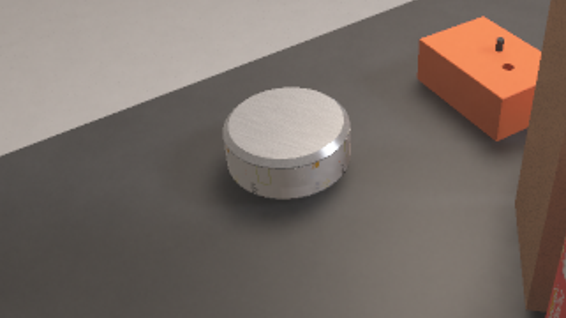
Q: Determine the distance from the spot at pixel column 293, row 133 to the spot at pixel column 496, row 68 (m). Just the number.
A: 0.16
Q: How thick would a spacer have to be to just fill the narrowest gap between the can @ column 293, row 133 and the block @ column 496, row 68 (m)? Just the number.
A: 0.09
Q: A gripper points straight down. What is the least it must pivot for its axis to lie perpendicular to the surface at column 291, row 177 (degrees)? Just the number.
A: 90
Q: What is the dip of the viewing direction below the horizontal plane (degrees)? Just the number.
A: 41
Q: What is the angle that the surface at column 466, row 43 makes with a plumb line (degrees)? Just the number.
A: 90
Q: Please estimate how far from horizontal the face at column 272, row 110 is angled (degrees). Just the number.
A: 0
